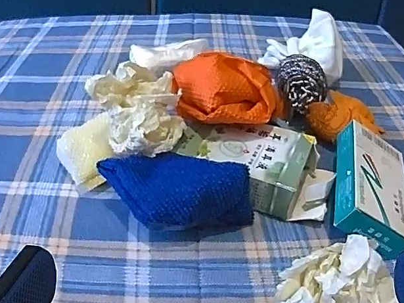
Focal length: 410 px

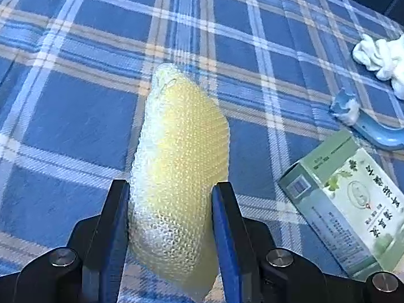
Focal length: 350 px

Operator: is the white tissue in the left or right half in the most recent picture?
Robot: right
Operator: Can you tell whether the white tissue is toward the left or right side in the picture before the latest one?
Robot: right
